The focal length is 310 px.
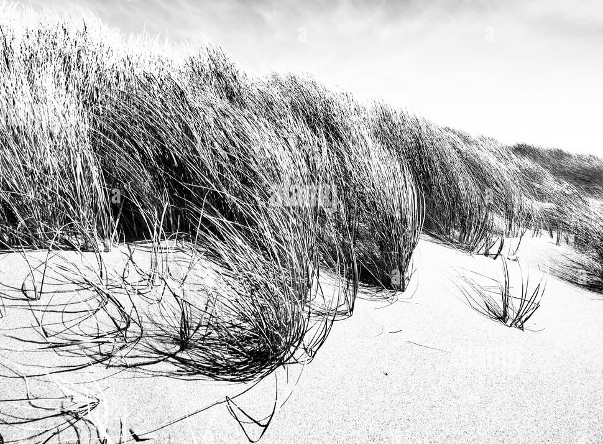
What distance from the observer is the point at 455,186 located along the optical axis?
10.6 feet

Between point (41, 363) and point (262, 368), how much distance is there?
861 millimetres

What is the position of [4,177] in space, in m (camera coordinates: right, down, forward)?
(-1.90, -0.28, 2.00)

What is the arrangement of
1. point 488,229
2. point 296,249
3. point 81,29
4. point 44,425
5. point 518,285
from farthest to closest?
point 81,29 > point 488,229 > point 518,285 > point 296,249 > point 44,425

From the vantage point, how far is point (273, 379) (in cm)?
128

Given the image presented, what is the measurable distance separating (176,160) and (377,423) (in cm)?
201

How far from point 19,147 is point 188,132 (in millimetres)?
1126

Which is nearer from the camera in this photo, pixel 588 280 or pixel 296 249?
pixel 296 249

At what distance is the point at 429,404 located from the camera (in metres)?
1.23

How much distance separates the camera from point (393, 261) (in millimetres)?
2051

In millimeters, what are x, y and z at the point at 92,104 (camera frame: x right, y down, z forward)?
(-2100, -1182, 3146)

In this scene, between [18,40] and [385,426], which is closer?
[385,426]

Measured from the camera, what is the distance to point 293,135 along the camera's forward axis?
259cm

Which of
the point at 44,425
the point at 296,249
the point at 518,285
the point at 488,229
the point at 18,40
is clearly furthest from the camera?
the point at 18,40

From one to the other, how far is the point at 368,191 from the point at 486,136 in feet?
32.4

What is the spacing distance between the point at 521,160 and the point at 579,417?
771 cm

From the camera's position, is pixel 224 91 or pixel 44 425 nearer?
pixel 44 425

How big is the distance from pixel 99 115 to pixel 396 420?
3188 mm

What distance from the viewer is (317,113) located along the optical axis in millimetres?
3379

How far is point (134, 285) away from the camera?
1638 millimetres

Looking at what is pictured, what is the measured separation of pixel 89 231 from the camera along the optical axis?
6.36 ft

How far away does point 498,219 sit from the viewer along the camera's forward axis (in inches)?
153

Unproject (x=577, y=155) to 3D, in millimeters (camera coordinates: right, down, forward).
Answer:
(9279, -2244, 10341)
